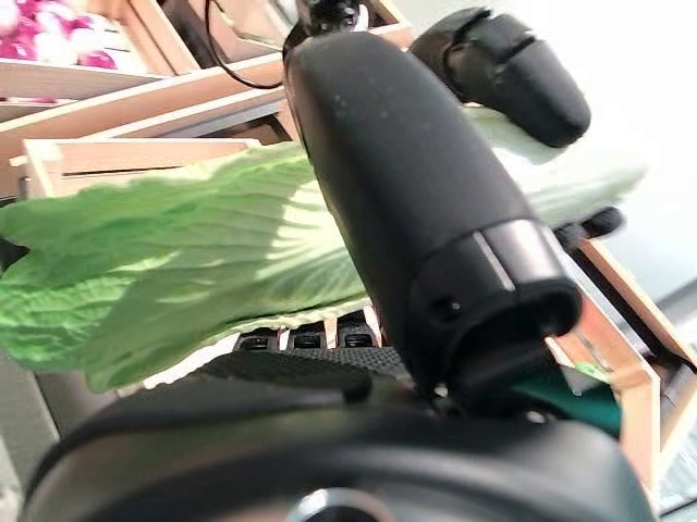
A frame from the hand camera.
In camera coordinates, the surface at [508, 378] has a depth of 5.8 cm.
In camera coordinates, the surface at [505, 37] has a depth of 12.9 cm.
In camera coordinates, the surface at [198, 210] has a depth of 11.7 cm.
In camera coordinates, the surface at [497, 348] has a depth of 5.8 cm.
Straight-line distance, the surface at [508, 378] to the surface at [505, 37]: 13.3 cm.
